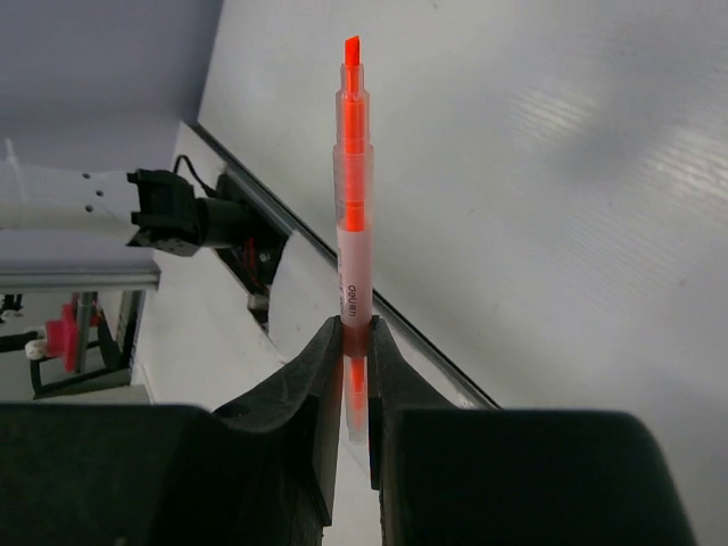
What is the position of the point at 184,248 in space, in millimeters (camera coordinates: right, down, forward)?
(-220, -25, 517)

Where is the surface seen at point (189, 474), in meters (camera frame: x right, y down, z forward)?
(-0.013, 0.015, 0.032)

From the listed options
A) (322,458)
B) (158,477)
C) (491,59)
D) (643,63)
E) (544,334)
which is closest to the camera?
(158,477)

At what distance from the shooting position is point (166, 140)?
751 millimetres

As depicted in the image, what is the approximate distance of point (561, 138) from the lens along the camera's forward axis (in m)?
0.291

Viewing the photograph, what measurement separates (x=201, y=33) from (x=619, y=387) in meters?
0.745

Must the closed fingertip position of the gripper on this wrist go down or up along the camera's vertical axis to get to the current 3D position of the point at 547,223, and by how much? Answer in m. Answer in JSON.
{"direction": "up", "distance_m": 0.050}

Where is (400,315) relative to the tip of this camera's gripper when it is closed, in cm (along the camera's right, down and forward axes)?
(3.0, 2.2, 24.9)

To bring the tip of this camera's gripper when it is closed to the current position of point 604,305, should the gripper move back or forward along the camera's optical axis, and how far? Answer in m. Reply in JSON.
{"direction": "forward", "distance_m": 0.122}

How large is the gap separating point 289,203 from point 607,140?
354 millimetres

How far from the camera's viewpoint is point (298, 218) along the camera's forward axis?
51.5 cm

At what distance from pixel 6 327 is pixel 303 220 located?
1223mm

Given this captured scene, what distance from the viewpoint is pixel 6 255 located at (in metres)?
0.685

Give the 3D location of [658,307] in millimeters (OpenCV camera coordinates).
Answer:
(161, 21, 250)

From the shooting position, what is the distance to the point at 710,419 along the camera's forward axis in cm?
23.2

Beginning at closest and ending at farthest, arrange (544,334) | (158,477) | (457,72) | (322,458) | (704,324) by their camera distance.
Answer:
(158,477) → (322,458) → (704,324) → (544,334) → (457,72)

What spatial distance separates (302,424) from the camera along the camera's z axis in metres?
0.063

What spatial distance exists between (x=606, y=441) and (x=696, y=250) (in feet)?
0.847

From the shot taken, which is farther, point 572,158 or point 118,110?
point 118,110

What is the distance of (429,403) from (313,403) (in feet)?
0.067

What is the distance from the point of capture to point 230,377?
0.635 metres

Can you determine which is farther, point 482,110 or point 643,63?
point 482,110

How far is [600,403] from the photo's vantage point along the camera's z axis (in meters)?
0.273

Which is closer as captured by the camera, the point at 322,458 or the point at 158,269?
the point at 322,458

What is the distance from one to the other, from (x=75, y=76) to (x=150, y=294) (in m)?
0.408

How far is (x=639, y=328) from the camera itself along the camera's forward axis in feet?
0.843

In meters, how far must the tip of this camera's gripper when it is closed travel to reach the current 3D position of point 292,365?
0.052
